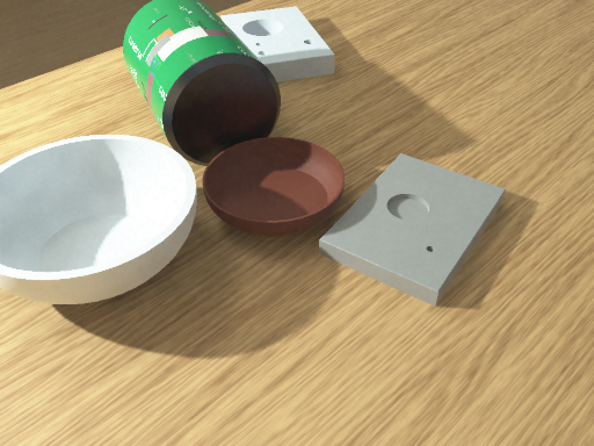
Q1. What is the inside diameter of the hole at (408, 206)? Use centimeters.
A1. 2

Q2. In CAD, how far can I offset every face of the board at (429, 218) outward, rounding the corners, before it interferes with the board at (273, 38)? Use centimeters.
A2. 13

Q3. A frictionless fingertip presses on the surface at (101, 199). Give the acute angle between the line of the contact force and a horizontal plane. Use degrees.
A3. 49

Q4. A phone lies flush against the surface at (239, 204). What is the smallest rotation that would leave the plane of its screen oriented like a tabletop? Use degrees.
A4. 0

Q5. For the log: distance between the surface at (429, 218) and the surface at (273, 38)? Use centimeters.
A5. 24

